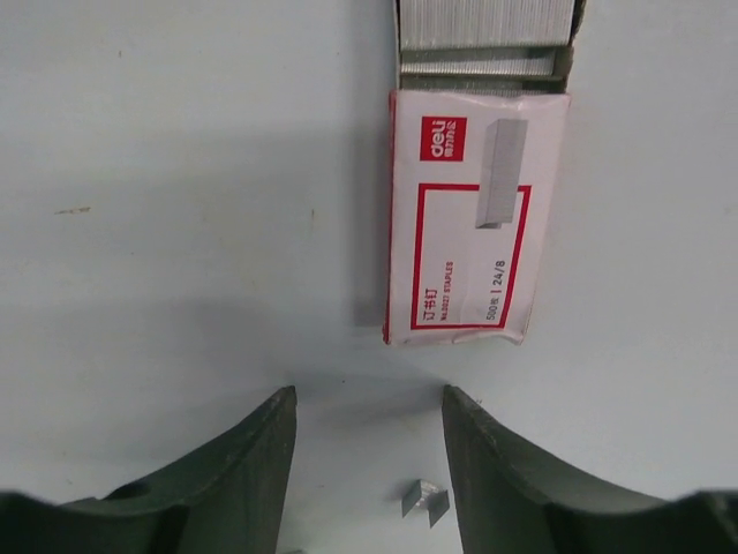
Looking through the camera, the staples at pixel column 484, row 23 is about 9 centimeters away.
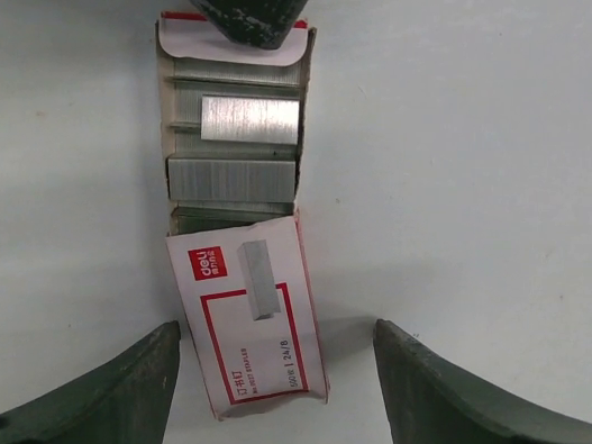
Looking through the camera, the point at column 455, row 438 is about 8 centimeters away.
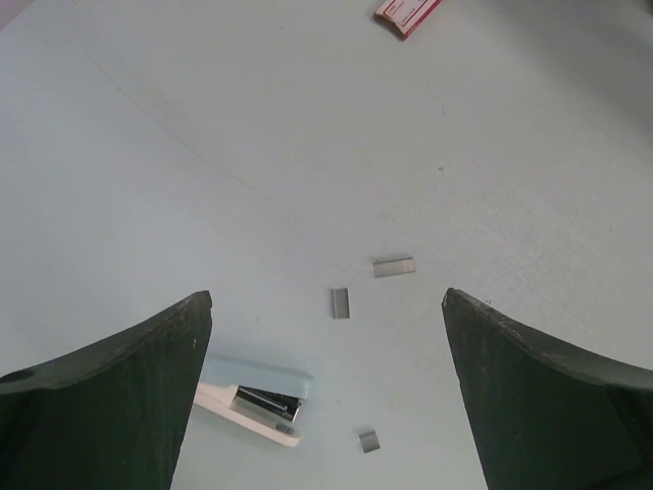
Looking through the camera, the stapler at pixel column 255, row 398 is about 31 centimeters away.
